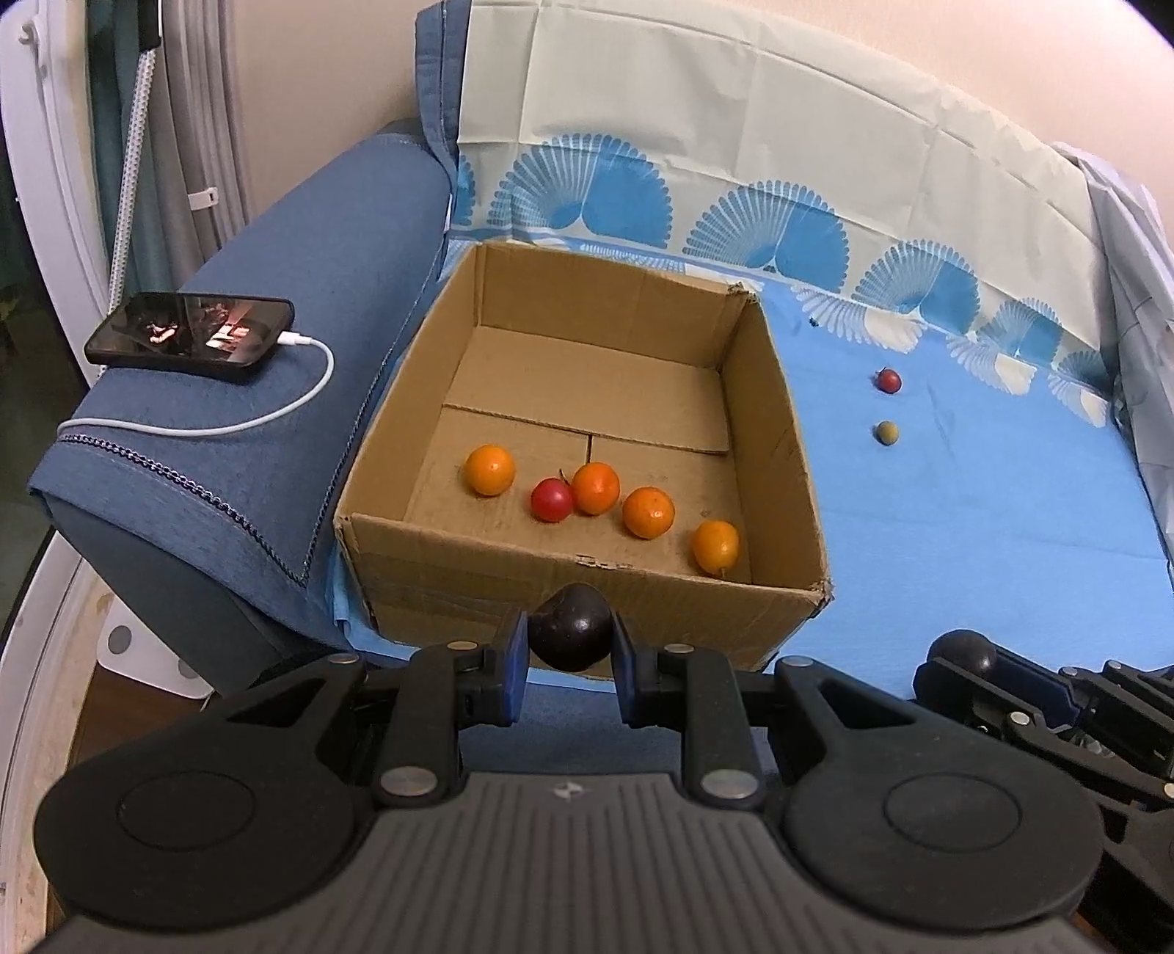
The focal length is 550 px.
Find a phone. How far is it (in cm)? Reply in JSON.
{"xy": [213, 336], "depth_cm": 29.3}
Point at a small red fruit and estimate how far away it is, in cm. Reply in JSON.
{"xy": [552, 501], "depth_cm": 40.0}
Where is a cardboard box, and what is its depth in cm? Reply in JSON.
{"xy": [564, 359], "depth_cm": 54.3}
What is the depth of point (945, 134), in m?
0.582
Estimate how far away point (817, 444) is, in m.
0.559
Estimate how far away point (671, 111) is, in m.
0.617
